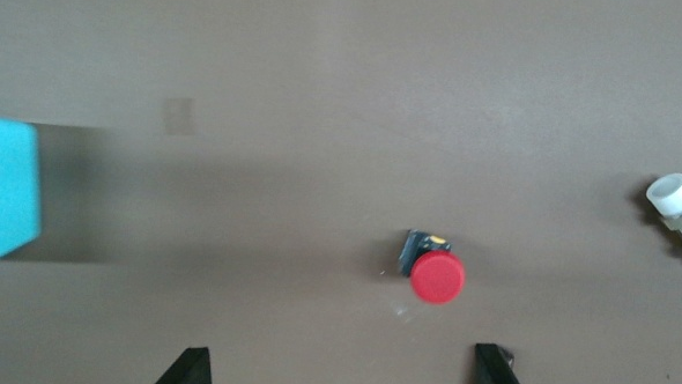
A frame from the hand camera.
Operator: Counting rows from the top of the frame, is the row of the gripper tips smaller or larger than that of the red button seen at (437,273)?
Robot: larger
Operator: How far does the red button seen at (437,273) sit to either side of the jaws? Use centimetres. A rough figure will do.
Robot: 5 centimeters right
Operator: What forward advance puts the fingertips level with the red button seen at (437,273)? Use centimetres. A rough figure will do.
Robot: about 15 centimeters
